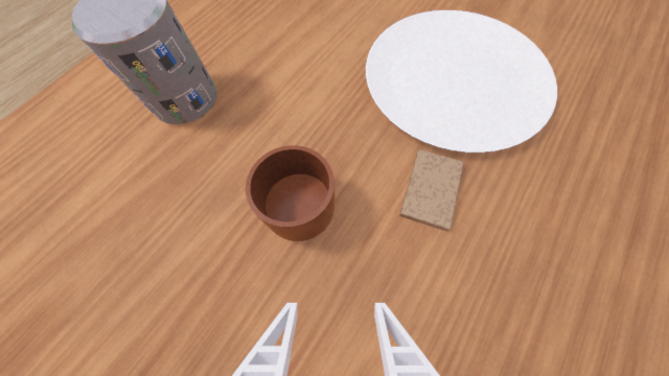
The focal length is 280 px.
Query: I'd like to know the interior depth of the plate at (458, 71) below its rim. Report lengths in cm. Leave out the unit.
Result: 1
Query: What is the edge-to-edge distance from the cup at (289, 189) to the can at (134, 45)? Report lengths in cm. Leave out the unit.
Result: 12
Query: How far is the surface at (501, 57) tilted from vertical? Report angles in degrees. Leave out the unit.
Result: 88
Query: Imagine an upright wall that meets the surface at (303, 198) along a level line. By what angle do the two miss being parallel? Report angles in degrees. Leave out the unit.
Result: 90
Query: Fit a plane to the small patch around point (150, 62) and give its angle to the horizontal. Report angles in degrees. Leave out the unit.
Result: 90
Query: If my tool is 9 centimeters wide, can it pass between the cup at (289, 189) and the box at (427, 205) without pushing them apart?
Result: no
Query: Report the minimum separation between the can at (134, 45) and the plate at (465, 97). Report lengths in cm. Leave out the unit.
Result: 17
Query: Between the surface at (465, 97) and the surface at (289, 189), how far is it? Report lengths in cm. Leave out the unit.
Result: 22
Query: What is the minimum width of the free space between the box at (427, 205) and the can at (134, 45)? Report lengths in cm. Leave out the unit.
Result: 23
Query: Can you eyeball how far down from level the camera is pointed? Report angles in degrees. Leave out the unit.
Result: 67
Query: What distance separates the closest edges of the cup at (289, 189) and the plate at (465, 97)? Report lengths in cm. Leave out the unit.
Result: 9
